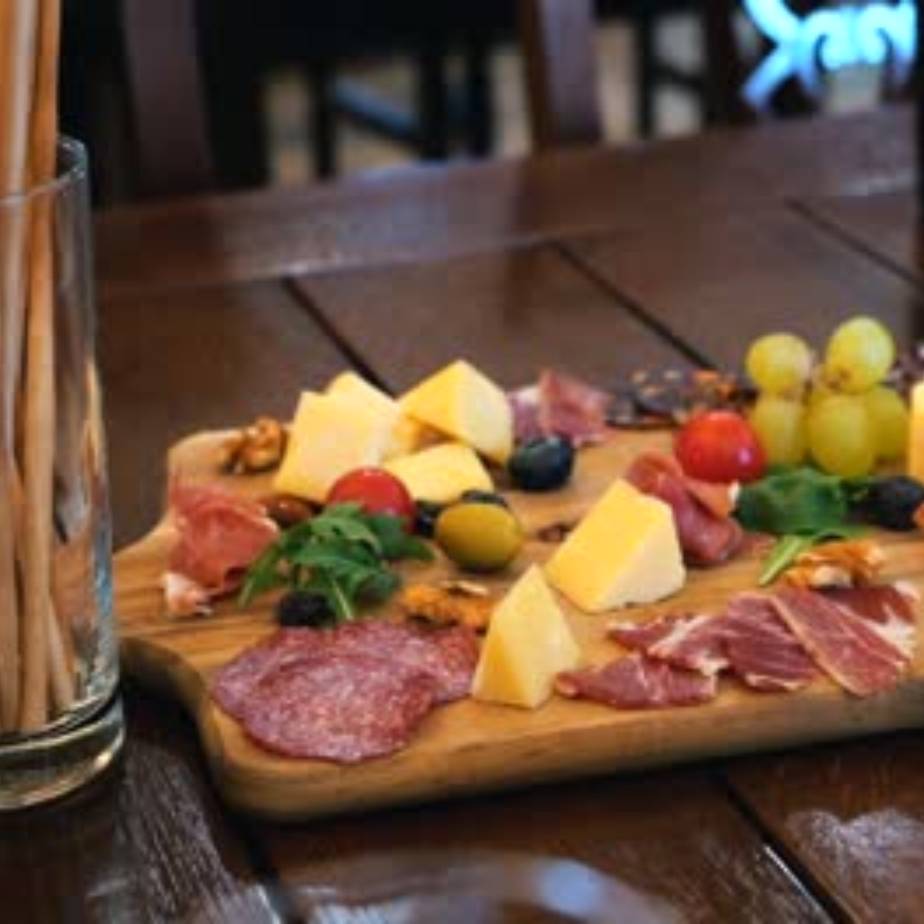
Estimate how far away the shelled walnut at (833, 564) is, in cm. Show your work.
Opposite edges: (783, 572), (884, 564)
Actual size: about 3.7 cm
Size in the image = sqrt((884 - 783)^2 + (572 - 564)^2) = 101 px
Focal length: about 2330 px
Distance from the camera = focal length * actual size / size in the image = 2330 * 3.7 / 101 = 85.4 cm
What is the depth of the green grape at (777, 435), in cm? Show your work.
Opposite edges: (777, 396), (777, 465)
Actual size: about 2.9 cm
Size in the image = 465 - 396 = 69 px
Distance from the camera = focal length * actual size / size in the image = 2330 * 2.9 / 69 = 97.9 cm
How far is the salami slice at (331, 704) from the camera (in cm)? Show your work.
Opposite edges: (227, 706), (417, 728)
Actual size: about 6.3 cm
Size in the image = sqrt((417 - 227)^2 + (728 - 706)^2) = 191 px
Distance from the camera = focal length * actual size / size in the image = 2330 * 6.3 / 191 = 76.9 cm
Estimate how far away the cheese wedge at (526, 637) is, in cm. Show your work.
Opposite edges: (532, 565), (531, 709)
Actual size: about 4.8 cm
Size in the image = sqrt((532 - 531)^2 + (709 - 565)^2) = 144 px
Distance from the camera = focal length * actual size / size in the image = 2330 * 4.8 / 144 = 77.7 cm
